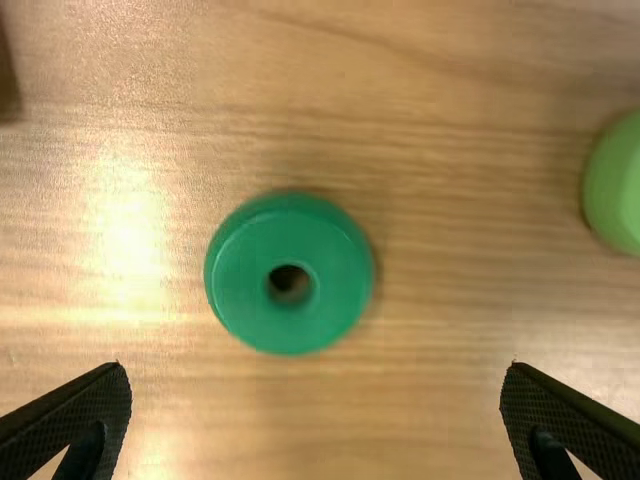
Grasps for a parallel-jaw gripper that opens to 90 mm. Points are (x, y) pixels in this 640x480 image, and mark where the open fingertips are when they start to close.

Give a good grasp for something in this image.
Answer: [[178, 253], [395, 277]]

